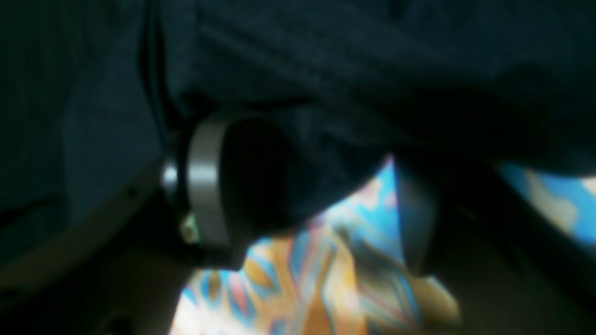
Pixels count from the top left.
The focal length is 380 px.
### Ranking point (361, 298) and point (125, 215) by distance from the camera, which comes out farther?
Point (361, 298).

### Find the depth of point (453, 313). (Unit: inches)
4.2 in.

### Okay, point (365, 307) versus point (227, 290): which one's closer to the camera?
Point (365, 307).

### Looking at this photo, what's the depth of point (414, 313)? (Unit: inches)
4.4 in.

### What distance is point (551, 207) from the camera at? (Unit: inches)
3.4 in.

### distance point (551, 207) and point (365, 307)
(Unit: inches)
2.5 in.

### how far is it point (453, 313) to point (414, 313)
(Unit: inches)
0.5 in.

